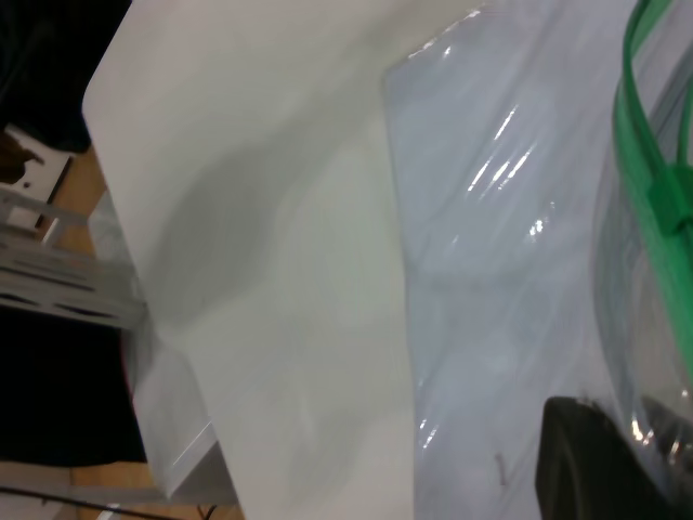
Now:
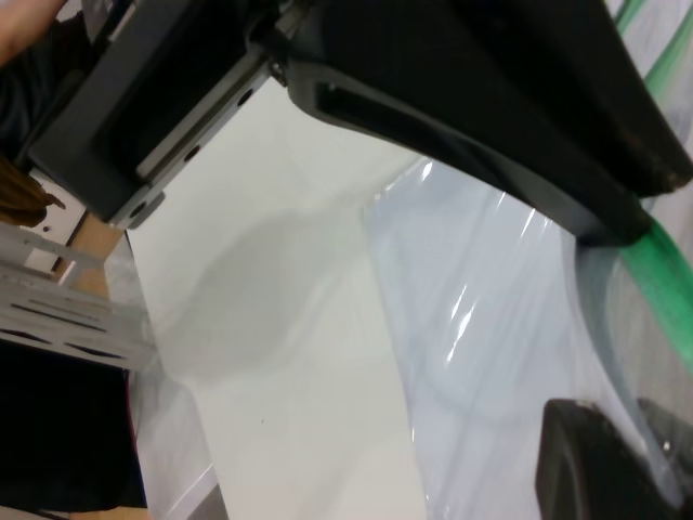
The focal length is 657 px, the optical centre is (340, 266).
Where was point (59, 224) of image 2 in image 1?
[38, 181]
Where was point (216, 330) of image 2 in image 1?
[209, 290]
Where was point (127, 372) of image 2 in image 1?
[119, 330]
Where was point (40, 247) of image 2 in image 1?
[21, 205]
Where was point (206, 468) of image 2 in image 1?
[204, 425]
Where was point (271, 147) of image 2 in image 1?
[257, 93]
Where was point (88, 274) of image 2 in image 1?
[72, 232]
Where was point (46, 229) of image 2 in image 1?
[26, 185]
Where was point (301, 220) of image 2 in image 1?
[294, 171]
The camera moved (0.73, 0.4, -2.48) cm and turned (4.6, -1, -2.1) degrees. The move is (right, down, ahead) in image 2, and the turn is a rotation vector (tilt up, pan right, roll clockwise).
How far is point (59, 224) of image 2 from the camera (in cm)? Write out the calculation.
Match in image 1: (38, 181)
Lens distortion: small
With the camera's turn undone = (38, 181) rotated by (-4.6, 1, 2.1) degrees = (56, 224)
Parallax in x = 56 − 59 = -3 px, too small to triangulate
Depth ≈ 354.7 cm
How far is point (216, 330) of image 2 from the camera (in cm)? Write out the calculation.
Match in image 1: (209, 290)
Lens distortion: small
With the camera's turn undone = (209, 290) rotated by (-4.6, 1, 2.1) degrees = (218, 338)
Parallax in y = 338 − 330 = 8 px, too small to triangulate
Depth ≈ 52.1 cm
